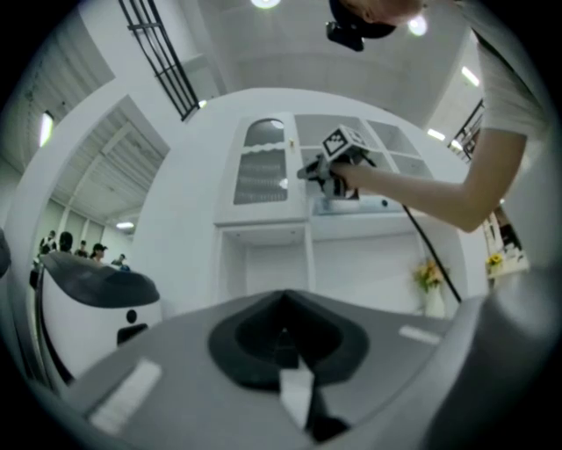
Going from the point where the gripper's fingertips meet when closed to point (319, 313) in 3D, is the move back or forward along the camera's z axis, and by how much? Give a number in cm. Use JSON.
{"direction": "back", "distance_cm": 4.0}

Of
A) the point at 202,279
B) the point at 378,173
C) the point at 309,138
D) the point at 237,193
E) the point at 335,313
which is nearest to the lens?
the point at 335,313

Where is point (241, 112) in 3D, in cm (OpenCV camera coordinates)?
(-47.4, -127.5, 120.2)

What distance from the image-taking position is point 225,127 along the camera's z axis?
1.09 metres

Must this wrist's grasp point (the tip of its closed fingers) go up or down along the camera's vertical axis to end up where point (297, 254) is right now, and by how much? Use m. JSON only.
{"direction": "down", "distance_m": 0.077}

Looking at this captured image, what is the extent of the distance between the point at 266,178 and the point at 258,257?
1.129 ft

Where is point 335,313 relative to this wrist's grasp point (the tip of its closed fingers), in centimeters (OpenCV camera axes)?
(2.3, -0.2, -4.4)

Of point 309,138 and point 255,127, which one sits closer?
point 255,127

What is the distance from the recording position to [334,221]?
0.39 metres

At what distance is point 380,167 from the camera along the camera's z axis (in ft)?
1.68

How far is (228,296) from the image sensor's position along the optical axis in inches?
15.61

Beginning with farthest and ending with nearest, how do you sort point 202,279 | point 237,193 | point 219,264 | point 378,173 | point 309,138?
point 309,138 > point 202,279 > point 237,193 > point 219,264 > point 378,173

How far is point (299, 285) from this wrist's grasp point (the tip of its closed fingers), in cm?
47.2

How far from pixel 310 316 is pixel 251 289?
1.773 feet

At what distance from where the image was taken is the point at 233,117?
3.857 ft

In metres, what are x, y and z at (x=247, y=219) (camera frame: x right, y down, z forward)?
(-0.106, -0.018, 0.386)

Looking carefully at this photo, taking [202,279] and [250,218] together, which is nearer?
[250,218]

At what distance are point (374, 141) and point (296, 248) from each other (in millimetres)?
657

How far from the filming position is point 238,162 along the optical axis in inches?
19.10

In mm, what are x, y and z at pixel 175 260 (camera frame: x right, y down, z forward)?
(-620, 204, 628)

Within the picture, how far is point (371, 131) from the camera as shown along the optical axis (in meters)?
0.54

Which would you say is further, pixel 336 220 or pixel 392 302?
pixel 392 302

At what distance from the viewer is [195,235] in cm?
67.4

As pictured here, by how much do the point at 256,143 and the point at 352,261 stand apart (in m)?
0.68

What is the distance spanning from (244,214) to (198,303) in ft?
1.76

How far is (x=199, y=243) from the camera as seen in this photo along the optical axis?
0.65m

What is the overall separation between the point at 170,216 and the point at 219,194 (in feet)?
2.07
